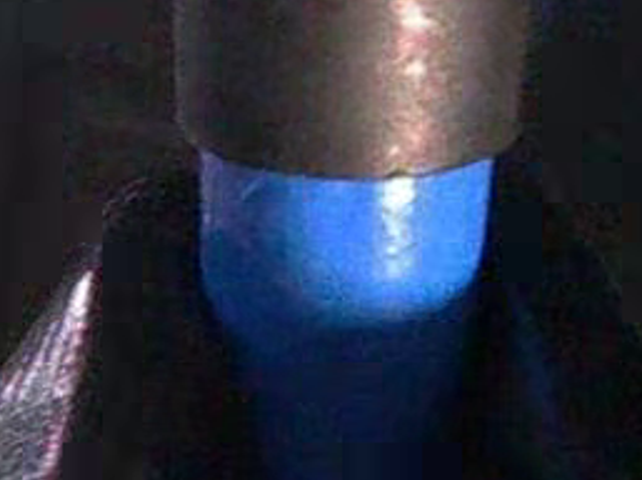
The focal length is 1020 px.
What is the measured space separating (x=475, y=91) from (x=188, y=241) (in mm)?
24

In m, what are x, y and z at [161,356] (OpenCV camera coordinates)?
(-0.010, 0.007, 0.065)

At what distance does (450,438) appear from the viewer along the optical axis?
0.249 feet

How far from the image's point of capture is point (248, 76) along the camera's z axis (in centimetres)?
6.1

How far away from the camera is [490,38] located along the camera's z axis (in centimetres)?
6.3

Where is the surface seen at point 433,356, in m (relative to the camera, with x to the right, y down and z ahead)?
(0.008, 0.008, 0.071)

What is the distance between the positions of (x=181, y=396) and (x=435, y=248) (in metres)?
0.019

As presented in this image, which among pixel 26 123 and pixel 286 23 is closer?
pixel 286 23

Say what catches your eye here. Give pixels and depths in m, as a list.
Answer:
- blue handle (335, 416): 0.071 m

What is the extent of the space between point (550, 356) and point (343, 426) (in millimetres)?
15

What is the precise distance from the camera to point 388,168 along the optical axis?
6.3cm

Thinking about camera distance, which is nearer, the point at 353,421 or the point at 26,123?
the point at 353,421

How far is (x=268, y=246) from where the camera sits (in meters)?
0.066

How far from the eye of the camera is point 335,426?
7.1 centimetres

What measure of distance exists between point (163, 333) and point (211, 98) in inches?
0.62

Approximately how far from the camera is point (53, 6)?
491 mm

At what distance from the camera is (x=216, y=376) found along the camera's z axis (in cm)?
6.9
